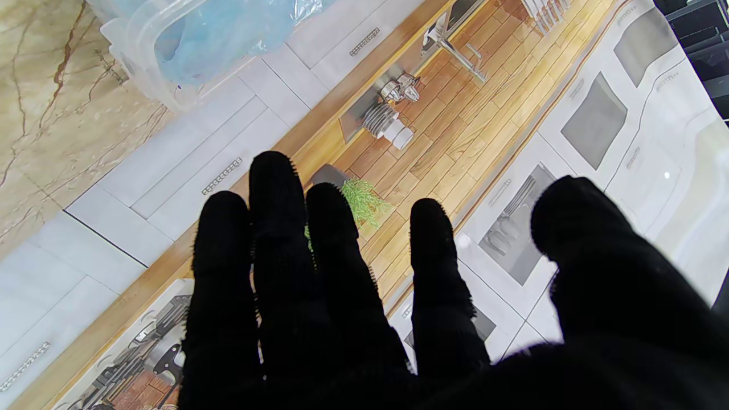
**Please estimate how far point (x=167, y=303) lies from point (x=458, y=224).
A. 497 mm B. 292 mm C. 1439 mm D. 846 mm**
A

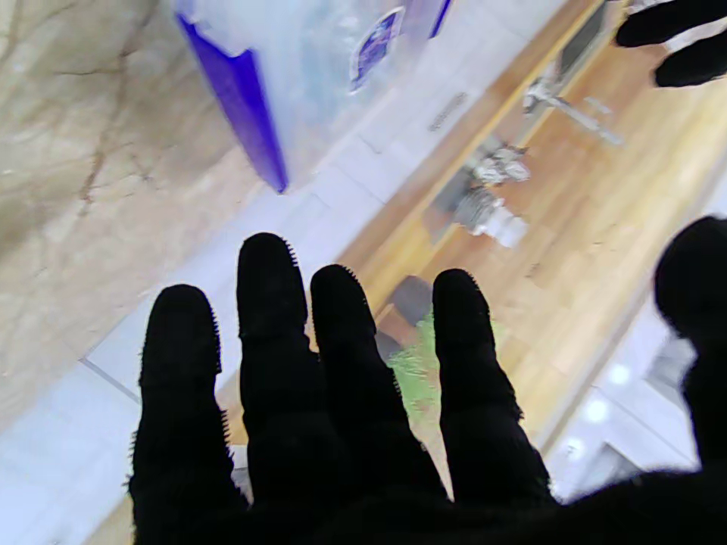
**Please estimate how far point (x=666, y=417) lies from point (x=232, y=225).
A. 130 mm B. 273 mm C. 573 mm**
C

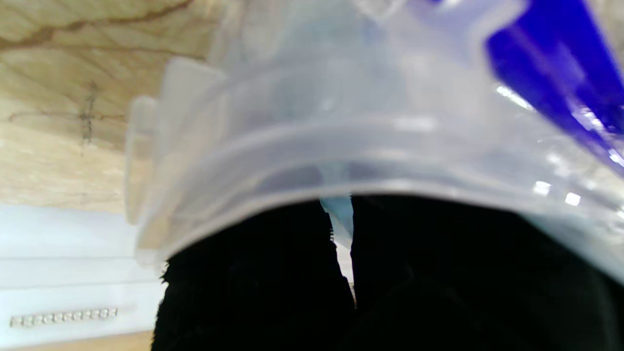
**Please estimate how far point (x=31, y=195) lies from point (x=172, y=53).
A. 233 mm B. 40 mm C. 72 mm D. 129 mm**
A

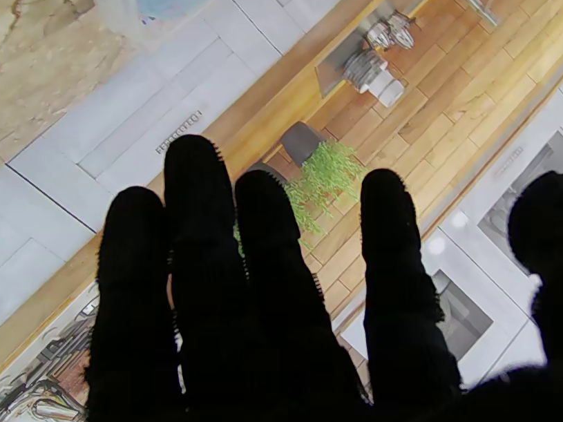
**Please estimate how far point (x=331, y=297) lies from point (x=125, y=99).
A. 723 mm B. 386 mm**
B

